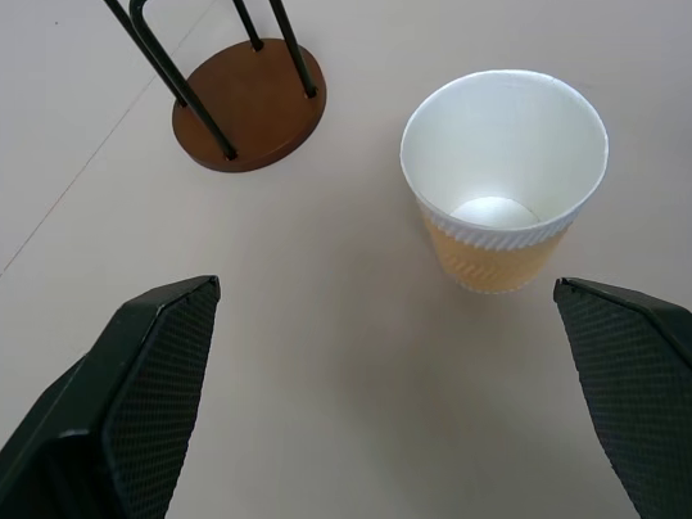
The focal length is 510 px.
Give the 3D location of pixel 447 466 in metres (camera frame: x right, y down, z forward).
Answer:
(0.043, 0.087, 0.214)

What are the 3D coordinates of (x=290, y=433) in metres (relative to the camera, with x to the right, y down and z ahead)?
(-0.026, 0.081, 0.234)

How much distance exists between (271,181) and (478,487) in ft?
0.64

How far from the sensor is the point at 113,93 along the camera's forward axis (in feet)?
1.20

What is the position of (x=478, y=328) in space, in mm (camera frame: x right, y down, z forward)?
(61, 32, 235)

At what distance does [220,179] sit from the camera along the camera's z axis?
31.0 centimetres

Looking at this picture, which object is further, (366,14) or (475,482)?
(366,14)

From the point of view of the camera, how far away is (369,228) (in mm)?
271

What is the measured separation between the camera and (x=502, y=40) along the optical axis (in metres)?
0.30

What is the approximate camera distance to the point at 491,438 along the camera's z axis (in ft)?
0.70

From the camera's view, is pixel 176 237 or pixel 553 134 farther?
pixel 176 237

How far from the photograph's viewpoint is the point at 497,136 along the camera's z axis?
0.689 ft

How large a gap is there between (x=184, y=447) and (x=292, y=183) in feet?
0.74

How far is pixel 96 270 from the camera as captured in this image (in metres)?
0.30

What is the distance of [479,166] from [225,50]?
0.21 meters

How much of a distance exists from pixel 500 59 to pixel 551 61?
0.093 ft

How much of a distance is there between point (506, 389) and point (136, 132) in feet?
0.94

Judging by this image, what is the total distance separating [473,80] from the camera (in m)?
0.19

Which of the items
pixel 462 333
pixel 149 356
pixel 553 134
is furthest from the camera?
pixel 462 333

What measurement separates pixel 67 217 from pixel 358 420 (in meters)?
0.23

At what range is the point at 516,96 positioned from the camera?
0.19m

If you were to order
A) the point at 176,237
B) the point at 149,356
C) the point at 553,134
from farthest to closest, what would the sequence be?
the point at 176,237 > the point at 553,134 > the point at 149,356
